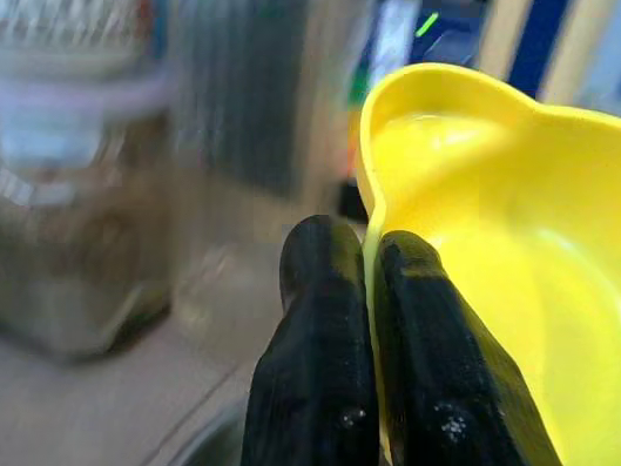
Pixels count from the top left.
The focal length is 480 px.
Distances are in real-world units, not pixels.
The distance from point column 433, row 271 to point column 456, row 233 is 81 mm.
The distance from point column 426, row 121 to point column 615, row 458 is 109 mm.
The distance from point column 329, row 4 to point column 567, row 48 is 109 mm.
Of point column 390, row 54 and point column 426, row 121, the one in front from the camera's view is point column 426, row 121.
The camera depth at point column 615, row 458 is 124 mm.
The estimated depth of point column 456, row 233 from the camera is 152 mm.
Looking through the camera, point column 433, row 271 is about 76 mm away.
